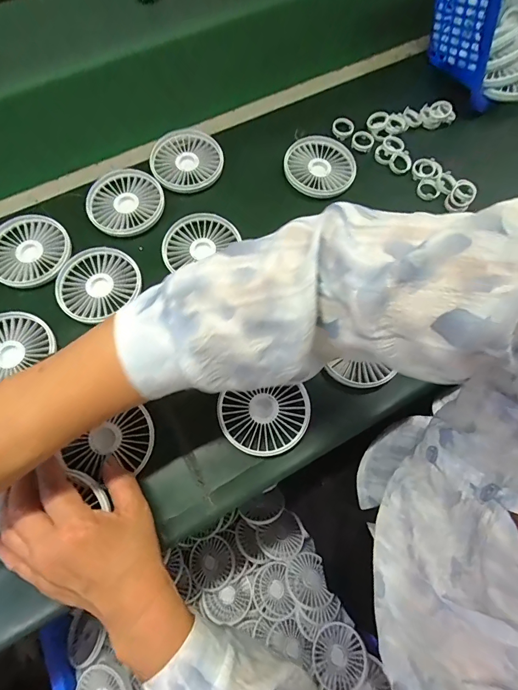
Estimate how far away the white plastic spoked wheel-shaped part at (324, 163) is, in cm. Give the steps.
Endpoints: (283, 167), (356, 167)
Physical size ≈ 9.2 cm
Size in pixels = 356 - 283 = 73 px
Focal length ≈ 380 px
Depth = focal length * physical size / size in pixels = 380 * 9.2 / 73 = 47.9 cm
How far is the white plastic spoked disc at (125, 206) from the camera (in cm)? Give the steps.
Endpoints: (85, 202), (165, 202)
Physical size ≈ 9.3 cm
Size in pixels = 165 - 85 = 80 px
Depth = focal length * physical size / size in pixels = 380 * 9.3 / 80 = 44.2 cm
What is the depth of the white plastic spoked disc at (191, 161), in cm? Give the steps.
Endpoints: (149, 160), (224, 160)
Physical size ≈ 9.3 cm
Size in pixels = 224 - 149 = 75 px
Depth = focal length * physical size / size in pixels = 380 * 9.3 / 75 = 47.1 cm
